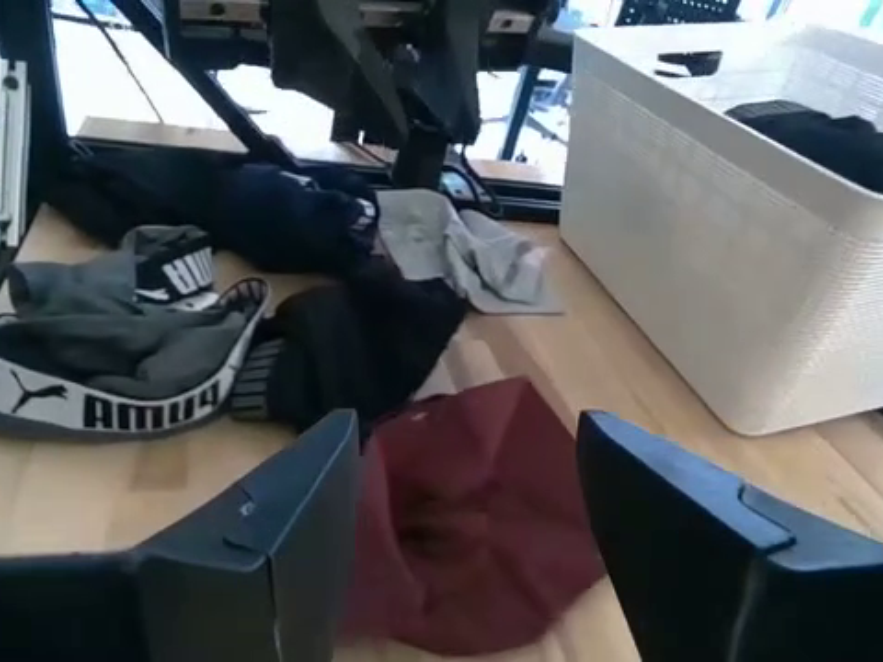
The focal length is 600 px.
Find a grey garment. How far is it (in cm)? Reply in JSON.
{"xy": [138, 350], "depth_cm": 33.3}
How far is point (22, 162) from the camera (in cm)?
48.0
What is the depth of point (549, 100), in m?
2.915
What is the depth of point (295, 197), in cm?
47.7
